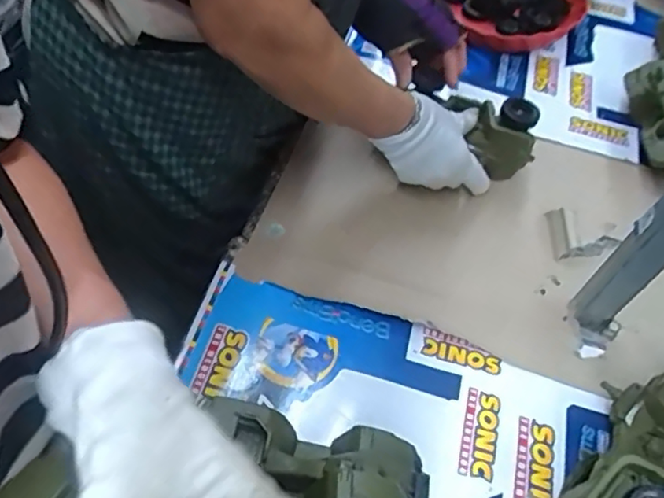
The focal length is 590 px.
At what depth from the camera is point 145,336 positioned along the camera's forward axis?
288 millimetres

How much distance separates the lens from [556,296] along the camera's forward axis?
2.055 feet

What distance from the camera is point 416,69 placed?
673 mm

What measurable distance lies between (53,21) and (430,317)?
434 millimetres

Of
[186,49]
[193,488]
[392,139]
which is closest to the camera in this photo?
[193,488]

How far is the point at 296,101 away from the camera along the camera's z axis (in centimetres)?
49.4

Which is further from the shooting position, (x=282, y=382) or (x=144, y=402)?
(x=282, y=382)

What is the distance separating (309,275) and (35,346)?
34.7 centimetres

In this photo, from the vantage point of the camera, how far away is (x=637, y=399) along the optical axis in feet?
1.672

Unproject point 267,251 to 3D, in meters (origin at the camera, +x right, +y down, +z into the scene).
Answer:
(-0.067, 0.002, 0.614)

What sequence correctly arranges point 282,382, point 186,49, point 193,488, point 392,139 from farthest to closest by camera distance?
point 392,139 > point 282,382 > point 186,49 > point 193,488

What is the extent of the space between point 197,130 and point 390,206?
244 mm

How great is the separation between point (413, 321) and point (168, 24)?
345 millimetres

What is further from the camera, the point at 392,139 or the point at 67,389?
the point at 392,139

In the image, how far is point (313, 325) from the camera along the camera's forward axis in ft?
1.885

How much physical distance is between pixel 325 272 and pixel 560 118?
411mm

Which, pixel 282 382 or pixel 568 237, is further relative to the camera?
pixel 568 237

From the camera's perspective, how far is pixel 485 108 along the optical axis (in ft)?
2.200

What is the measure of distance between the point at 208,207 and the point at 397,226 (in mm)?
214

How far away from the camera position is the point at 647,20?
35.67 inches

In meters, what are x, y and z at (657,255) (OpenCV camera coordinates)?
(0.276, 0.005, 0.503)

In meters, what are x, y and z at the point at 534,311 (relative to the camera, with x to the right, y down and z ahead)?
(0.211, 0.065, 0.618)

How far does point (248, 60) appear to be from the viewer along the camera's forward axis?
431 millimetres
